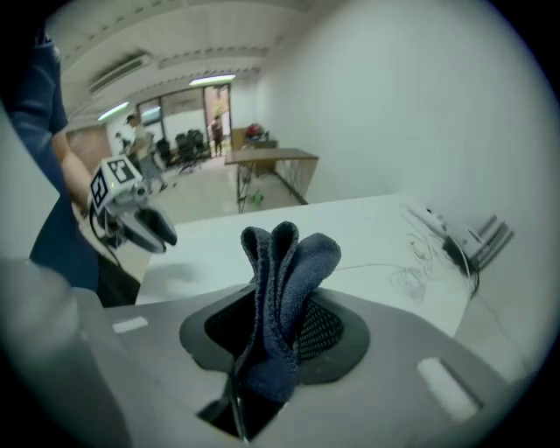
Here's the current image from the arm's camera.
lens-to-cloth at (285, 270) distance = 8 cm.
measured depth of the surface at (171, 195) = 221 cm.
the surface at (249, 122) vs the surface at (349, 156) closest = The surface at (349, 156).
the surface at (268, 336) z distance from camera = 7 cm.
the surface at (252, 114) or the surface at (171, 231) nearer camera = The surface at (171, 231).
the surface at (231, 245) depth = 34 cm.
